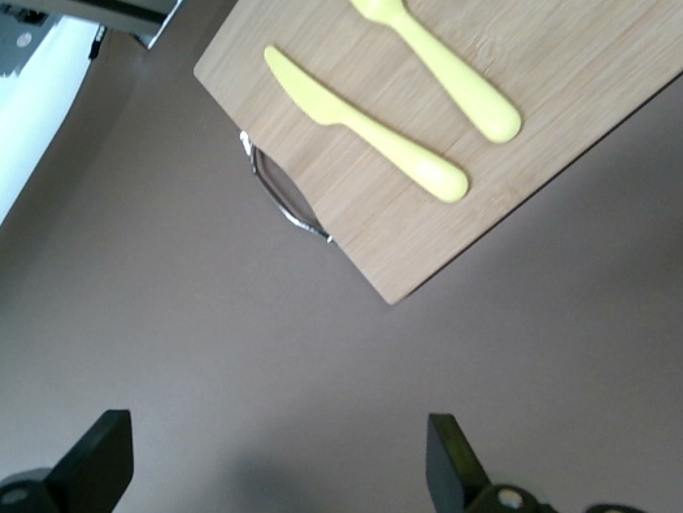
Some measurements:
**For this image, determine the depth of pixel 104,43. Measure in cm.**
Around 42.8 centimeters.

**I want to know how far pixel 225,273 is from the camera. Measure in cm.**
Around 42.3 centimeters.

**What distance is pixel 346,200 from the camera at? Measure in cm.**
Around 35.5 centimeters.

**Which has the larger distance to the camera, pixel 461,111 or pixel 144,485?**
Pixel 144,485.

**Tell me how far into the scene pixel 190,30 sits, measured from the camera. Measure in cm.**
Around 39.1 centimeters.

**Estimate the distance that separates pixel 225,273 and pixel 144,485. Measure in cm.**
Around 26.6 centimeters.

